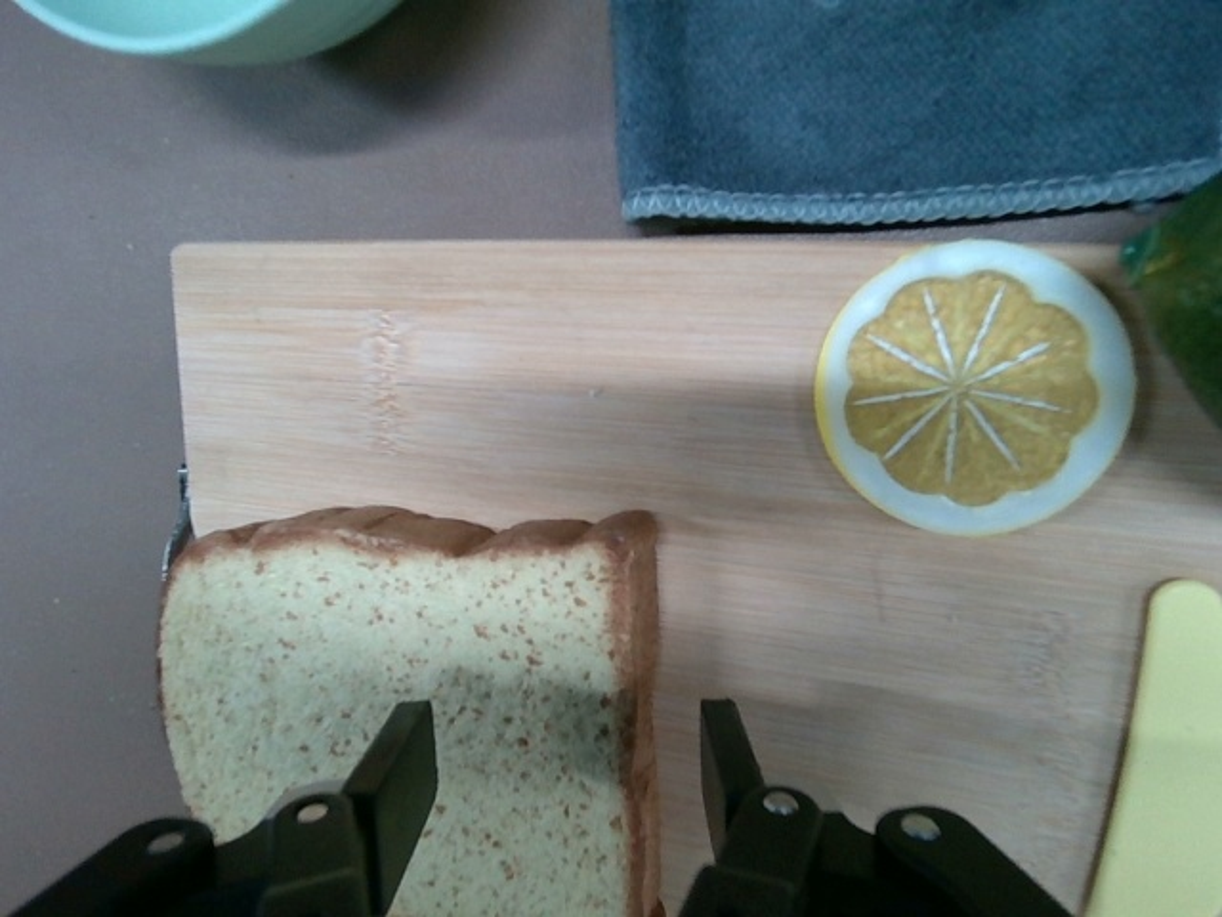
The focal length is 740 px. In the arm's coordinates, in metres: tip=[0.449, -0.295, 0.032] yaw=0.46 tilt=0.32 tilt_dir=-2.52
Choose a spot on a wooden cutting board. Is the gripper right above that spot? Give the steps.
Wooden cutting board: at (493, 383)
Spot straight below the gripper: (577, 715)
Error right in the picture ≈ -0.027 m
Error up in the picture ≈ 0.075 m
Picture right, in the arm's axes = (cos(yaw), sin(yaw)) = (cos(0.46), sin(0.46)) = (0.896, 0.444)
Picture up, in the arm's axes = (-sin(yaw), cos(yaw)) = (-0.444, 0.896)
Move = error right * picture right + error up * picture up = -0.027 * (0.896, 0.444) + 0.075 * (-0.444, 0.896) = (-0.057, 0.055) m
Goal = tip + move = (0.449, -0.295) + (-0.057, 0.055) = (0.392, -0.240) m
Distance to move = sqrt((-0.057)^2 + 0.055^2) = 0.079 m
Lined up (within 0.02 m)? 0.079 >= 0.02, so no
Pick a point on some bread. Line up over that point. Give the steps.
Bread: at (308, 621)
Spot straight below the gripper: (577, 715)
Error right in the picture ≈ -0.074 m
Error up in the picture ≈ 0.015 m
Picture right, in the arm's axes = (cos(yaw), sin(yaw)) = (cos(0.46), sin(0.46)) = (0.896, 0.444)
Picture up, in the arm's axes = (-sin(yaw), cos(yaw)) = (-0.444, 0.896)
Move = error right * picture right + error up * picture up = -0.074 * (0.896, 0.444) + 0.015 * (-0.444, 0.896) = (-0.073, -0.019) m
Goal = tip + move = (0.449, -0.295) + (-0.073, -0.019) = (0.376, -0.314) m
Distance to move = sqrt((-0.073)^2 + (-0.019)^2) = 0.075 m
Lined up before moving (within 0.02 m)? 0.075 >= 0.02, so no
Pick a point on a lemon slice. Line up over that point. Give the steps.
Lemon slice: at (978, 381)
Spot straight below the gripper: (577, 715)
Error right in the picture ≈ 0.081 m
Error up in the picture ≈ 0.076 m
Picture right, in the arm's axes = (cos(yaw), sin(yaw)) = (cos(0.46), sin(0.46)) = (0.896, 0.444)
Picture up, in the arm's axes = (-sin(yaw), cos(yaw)) = (-0.444, 0.896)
Move = error right * picture right + error up * picture up = 0.081 * (0.896, 0.444) + 0.076 * (-0.444, 0.896) = (0.039, 0.104) m
Goal = tip + move = (0.449, -0.295) + (0.039, 0.104) = (0.488, -0.191) m
Distance to move = sqrt(0.039^2 + 0.104^2) = 0.111 m
Lined up before moving (within 0.02 m)? 0.111 >= 0.02, so no
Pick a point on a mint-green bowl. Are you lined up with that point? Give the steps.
Mint-green bowl: at (184, 39)
Spot straight below the gripper: (577, 715)
Error right in the picture ≈ -0.067 m
Error up in the picture ≈ 0.144 m
Picture right, in the arm's axes = (cos(yaw), sin(yaw)) = (cos(0.46), sin(0.46)) = (0.896, 0.444)
Picture up, in the arm's axes = (-sin(yaw), cos(yaw)) = (-0.444, 0.896)
Move = error right * picture right + error up * picture up = -0.067 * (0.896, 0.444) + 0.144 * (-0.444, 0.896) = (-0.124, 0.099) m
Goal = tip + move = (0.449, -0.295) + (-0.124, 0.099) = (0.325, -0.196) m
Distance to move = sqrt((-0.124)^2 + 0.099^2) = 0.159 m
Lined up (within 0.02 m)? 0.159 >= 0.02, so no
